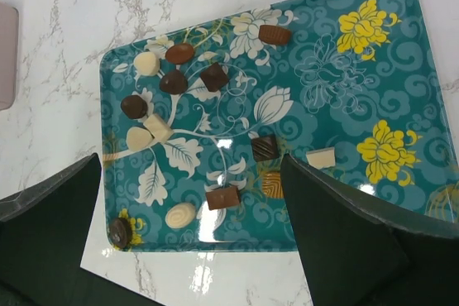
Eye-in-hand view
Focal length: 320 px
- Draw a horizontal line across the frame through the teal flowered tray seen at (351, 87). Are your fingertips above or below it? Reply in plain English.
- The fingertips appear below the teal flowered tray seen at (351, 87) in the frame.
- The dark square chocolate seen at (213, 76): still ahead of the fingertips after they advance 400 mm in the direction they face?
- No.
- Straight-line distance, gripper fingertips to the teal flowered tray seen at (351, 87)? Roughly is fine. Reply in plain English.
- roughly 251 mm
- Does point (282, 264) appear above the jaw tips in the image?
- No.
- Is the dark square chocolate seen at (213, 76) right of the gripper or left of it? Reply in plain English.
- Going by the photo, right.
